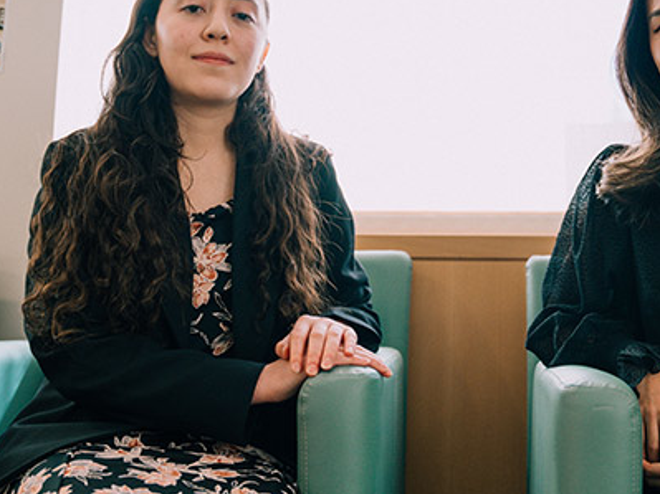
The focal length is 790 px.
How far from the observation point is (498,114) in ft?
6.36

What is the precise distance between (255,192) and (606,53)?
1037 mm

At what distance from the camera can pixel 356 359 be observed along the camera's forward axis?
1.12 metres

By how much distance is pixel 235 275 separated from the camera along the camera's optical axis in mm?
1310

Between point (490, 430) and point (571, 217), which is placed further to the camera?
point (490, 430)

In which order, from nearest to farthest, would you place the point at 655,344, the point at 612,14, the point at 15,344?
the point at 655,344
the point at 15,344
the point at 612,14

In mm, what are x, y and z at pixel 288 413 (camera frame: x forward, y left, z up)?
(1250, 56, -251)

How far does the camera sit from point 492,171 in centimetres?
193

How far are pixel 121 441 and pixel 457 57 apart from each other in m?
1.25

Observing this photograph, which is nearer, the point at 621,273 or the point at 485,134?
the point at 621,273

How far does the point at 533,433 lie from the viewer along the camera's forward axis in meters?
1.33

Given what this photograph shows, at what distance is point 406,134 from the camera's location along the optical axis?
201 cm

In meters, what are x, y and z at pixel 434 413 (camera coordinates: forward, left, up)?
(1.74, -0.23, -0.36)

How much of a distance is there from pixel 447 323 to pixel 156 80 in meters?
0.79

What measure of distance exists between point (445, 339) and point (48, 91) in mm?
1129

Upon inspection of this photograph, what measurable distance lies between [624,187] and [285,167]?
58 cm

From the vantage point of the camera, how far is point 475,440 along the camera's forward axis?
1720 mm

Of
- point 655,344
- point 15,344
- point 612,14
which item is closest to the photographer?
point 655,344

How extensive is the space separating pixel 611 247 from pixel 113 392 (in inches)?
30.4

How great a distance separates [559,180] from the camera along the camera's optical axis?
6.20ft

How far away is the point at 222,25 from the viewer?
136cm

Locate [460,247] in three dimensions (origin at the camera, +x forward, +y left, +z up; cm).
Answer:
(175, -29, 0)
